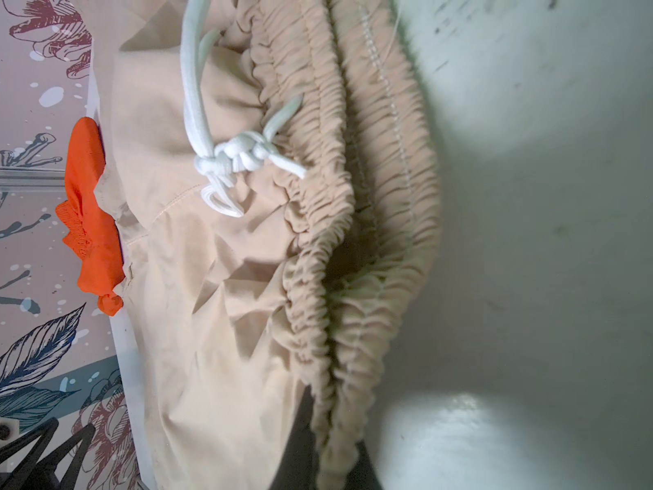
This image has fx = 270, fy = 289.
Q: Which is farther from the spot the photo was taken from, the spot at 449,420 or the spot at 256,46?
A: The spot at 256,46.
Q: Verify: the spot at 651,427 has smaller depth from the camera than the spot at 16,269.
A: Yes.
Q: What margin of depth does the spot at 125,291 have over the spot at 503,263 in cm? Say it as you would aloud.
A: Thirty-six centimetres.
